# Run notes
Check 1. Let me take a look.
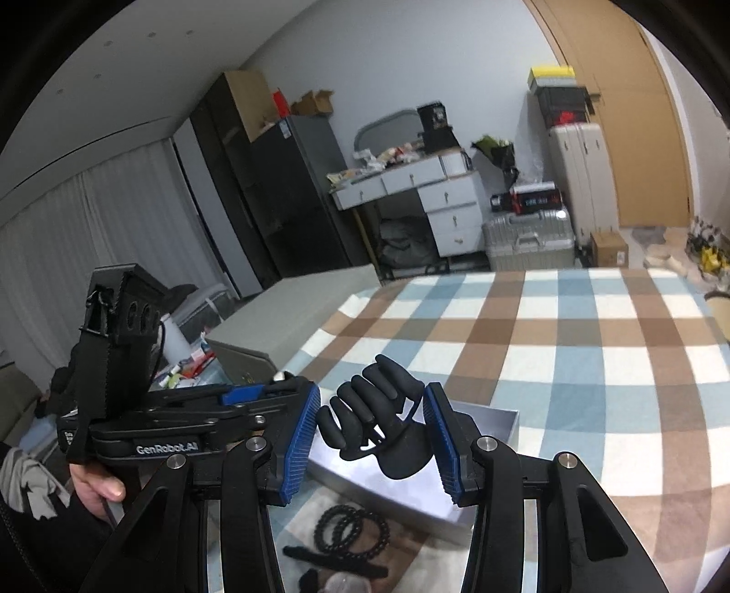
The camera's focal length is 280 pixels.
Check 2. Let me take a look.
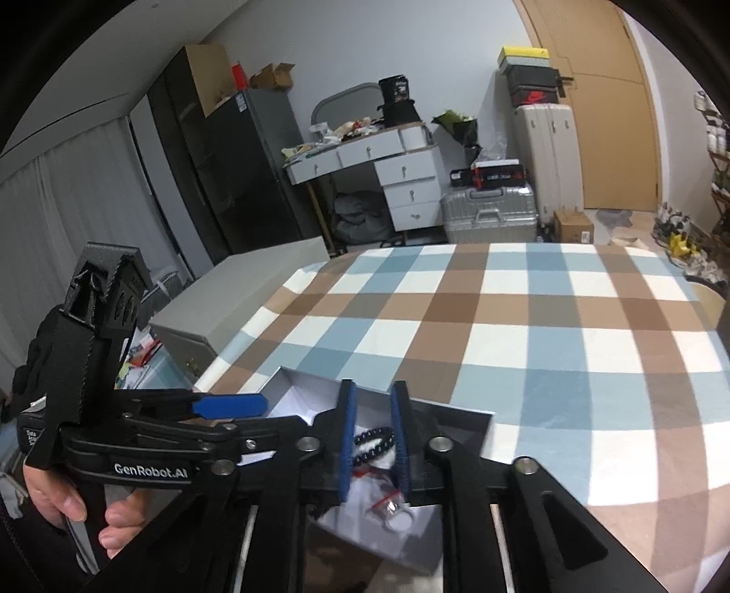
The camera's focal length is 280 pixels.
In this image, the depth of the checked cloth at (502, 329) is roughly 0.9 ft.
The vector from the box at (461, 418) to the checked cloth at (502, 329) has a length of 0.5 ft.
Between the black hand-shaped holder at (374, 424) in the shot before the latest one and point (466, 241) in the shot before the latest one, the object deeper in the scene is point (466, 241) in the shot before the latest one.
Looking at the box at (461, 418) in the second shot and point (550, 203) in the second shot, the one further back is point (550, 203) in the second shot.
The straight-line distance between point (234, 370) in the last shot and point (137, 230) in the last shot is 10.9 ft.
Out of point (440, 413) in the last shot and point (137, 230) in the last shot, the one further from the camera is point (137, 230) in the last shot.
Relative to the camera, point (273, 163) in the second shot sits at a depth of 5.4 ft.
